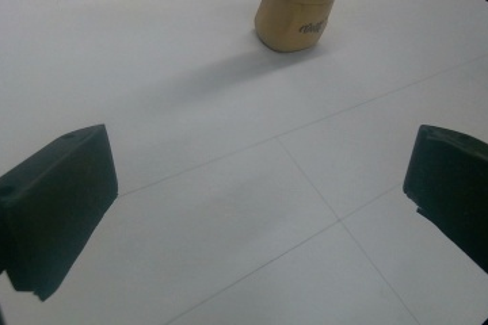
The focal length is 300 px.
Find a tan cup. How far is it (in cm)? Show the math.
Position in the image: (292, 23)
Opposite edges: (255, 26), (326, 26)
Span in pixels = 326 − 255 = 71 px
Physical span ≈ 8.1 cm
Distance = focal length × physical span ÷ span in pixels = 300 × 8.1 ÷ 71 = 34.2 cm
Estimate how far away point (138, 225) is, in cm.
20.7
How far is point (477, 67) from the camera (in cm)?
40.1
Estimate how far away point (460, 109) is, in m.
0.343
